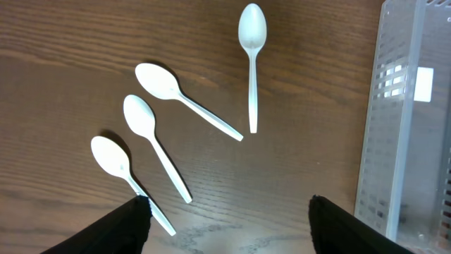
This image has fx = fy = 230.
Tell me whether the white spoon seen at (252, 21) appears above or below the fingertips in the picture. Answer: above
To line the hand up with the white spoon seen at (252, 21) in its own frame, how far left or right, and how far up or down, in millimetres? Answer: right 33mm, up 65mm
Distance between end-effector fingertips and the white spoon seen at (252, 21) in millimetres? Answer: roughly 267mm
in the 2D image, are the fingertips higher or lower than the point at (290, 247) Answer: higher
